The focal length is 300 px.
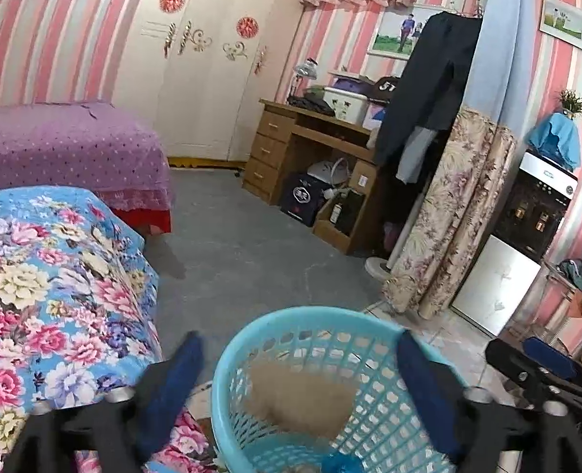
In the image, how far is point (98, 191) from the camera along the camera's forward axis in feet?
2.807

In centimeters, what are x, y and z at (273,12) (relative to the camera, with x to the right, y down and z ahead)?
(-17.4, -213.2, 225.4)

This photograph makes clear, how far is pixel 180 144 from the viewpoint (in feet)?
7.761

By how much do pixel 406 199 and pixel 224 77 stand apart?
6.047 ft

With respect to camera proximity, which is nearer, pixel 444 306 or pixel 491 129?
pixel 491 129

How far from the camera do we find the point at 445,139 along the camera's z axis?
1.234 metres

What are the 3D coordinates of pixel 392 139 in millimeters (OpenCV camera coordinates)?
(491, -480, 1347)

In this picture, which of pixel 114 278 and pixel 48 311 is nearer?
pixel 48 311

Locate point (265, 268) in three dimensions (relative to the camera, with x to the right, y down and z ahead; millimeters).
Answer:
(-119, 145, 1366)

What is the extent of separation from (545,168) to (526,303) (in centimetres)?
78.4

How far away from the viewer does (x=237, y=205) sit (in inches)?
79.07

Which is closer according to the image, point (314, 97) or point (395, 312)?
point (395, 312)

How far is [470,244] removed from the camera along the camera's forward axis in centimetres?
110.3

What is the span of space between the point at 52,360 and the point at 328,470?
34.9cm

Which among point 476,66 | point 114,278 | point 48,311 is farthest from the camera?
point 476,66

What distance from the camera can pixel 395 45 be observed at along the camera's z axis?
1.894m

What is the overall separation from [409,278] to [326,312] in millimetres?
986

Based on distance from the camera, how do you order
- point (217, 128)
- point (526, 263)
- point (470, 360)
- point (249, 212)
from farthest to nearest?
point (217, 128)
point (249, 212)
point (526, 263)
point (470, 360)

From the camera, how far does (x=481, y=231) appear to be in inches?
43.88

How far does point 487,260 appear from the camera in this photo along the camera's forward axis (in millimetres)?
1376

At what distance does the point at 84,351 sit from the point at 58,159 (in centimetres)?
86.0

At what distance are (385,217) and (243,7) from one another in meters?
2.174

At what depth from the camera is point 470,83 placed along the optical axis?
35.68 inches
